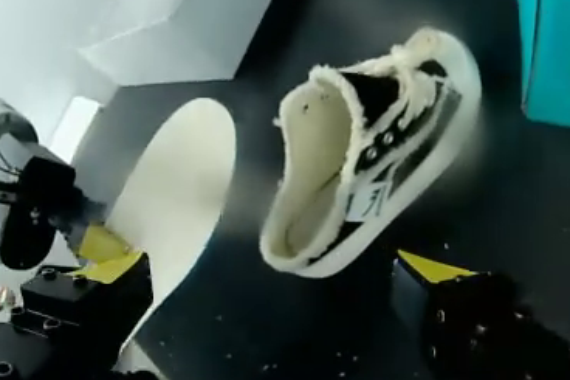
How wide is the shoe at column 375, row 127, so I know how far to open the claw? 0.130 m wide.
